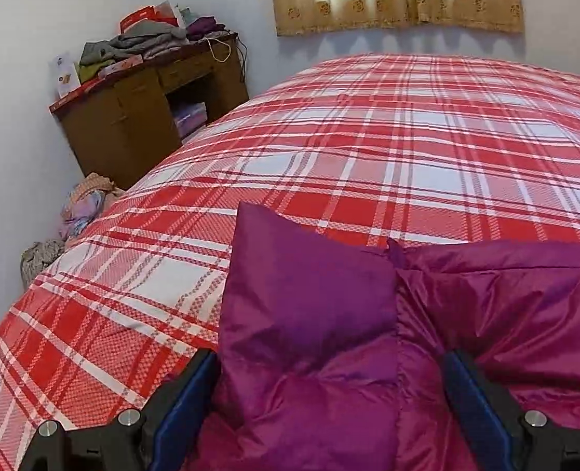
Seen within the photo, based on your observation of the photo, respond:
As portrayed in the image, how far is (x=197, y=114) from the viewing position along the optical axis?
1.757 meters

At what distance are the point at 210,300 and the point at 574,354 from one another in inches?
7.28

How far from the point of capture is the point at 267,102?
1.881 ft

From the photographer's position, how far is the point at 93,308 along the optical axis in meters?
0.197

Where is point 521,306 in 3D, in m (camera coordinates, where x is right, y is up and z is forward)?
(0.082, -0.024, 0.090)

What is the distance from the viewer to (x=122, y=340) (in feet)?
0.560

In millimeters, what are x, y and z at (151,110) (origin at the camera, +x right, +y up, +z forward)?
(-680, 612, 1367)

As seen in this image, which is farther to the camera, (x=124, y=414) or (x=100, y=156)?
(x=100, y=156)

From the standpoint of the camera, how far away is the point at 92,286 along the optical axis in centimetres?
21.9

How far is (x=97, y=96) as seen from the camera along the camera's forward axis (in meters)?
1.167

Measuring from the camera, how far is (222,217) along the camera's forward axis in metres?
0.254

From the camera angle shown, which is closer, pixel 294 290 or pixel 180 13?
pixel 294 290

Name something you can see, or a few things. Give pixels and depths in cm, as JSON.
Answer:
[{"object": "plaid bed", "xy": [378, 139], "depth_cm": 32.3}, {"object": "wooden desk", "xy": [145, 114], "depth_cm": 134.1}]

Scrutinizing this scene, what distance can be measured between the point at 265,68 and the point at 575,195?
216.4 centimetres

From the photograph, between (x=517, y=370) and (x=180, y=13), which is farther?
(x=180, y=13)

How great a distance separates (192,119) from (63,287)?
1.706 metres

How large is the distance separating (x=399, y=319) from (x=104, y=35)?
2260 mm

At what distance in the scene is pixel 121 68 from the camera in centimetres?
116.2
